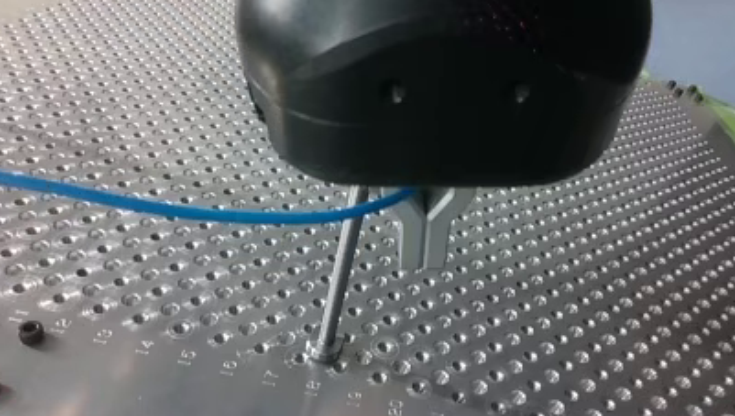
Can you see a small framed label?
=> no
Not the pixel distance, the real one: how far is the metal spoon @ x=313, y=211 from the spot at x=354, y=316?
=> no metal spoon in view
